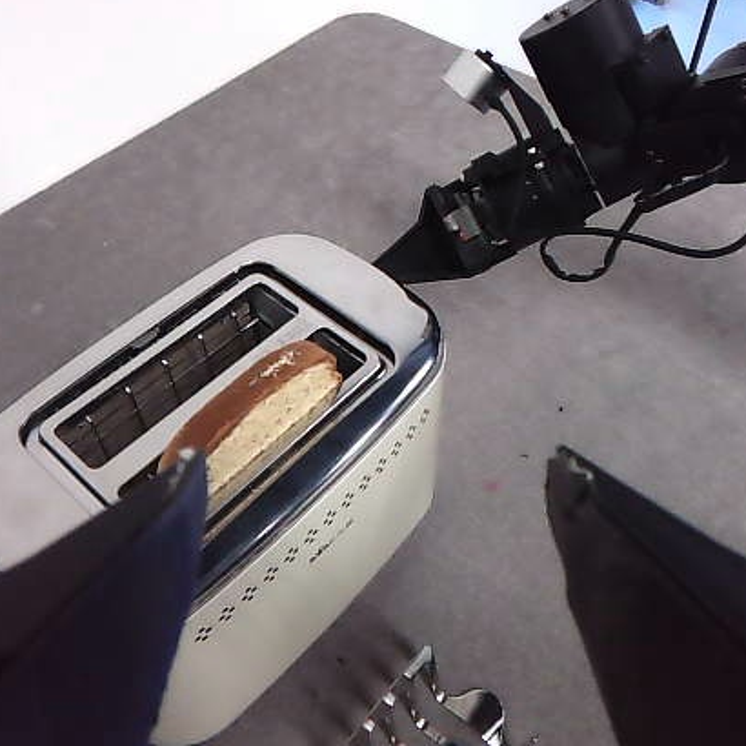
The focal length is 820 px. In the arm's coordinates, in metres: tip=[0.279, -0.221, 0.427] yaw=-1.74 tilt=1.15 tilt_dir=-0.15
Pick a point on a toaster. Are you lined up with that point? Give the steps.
Toaster: at (313, 510)
Where the gripper would land if lowered vertically: below the picture
Error right in the picture ≈ -0.040 m
Error up in the picture ≈ 0.142 m
Picture right, in the arm's axes = (cos(yaw), sin(yaw)) = (cos(-1.74), sin(-1.74)) = (-0.168, -0.986)
Picture up, in the arm's axes = (-sin(yaw), cos(yaw)) = (0.986, -0.168)
Move = error right * picture right + error up * picture up = -0.040 * (-0.168, -0.986) + 0.142 * (0.986, -0.168) = (0.147, 0.016) m
New position = tip + move = (0.279, -0.221) + (0.147, 0.016) = (0.426, -0.205) m
Length of the move = sqrt(0.147^2 + 0.016^2) = 0.148 m
Lined up (within 0.02 m)? 0.148 >= 0.02, so no
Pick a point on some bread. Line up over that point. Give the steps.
Bread: at (261, 404)
Where the gripper would land if lowered vertically: below the picture
Error right in the picture ≈ -0.060 m
Error up in the picture ≈ 0.162 m
Picture right, in the arm's axes = (cos(yaw), sin(yaw)) = (cos(-1.74), sin(-1.74)) = (-0.168, -0.986)
Picture up, in the arm's axes = (-sin(yaw), cos(yaw)) = (0.986, -0.168)
Move = error right * picture right + error up * picture up = -0.060 * (-0.168, -0.986) + 0.162 * (0.986, -0.168) = (0.170, 0.032) m
New position = tip + move = (0.279, -0.221) + (0.170, 0.032) = (0.449, -0.189) m
Length of the move = sqrt(0.170^2 + 0.032^2) = 0.173 m
Lined up to begin with (within 0.02 m)? 0.173 >= 0.02, so no
